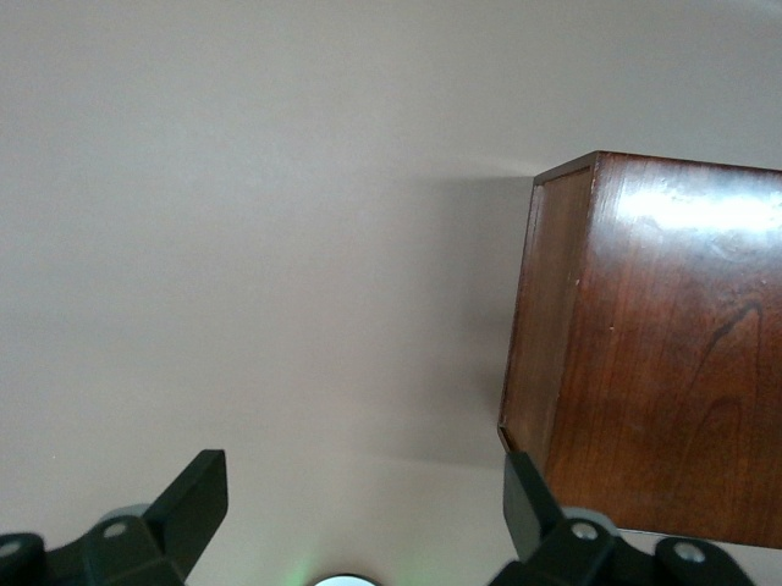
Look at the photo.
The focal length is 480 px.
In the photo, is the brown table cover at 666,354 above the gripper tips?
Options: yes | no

yes

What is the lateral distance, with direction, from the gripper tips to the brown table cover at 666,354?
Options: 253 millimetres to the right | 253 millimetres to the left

253 millimetres to the right

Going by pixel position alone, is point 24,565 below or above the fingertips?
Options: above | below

below

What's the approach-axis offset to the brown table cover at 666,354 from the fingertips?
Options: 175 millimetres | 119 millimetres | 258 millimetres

258 millimetres

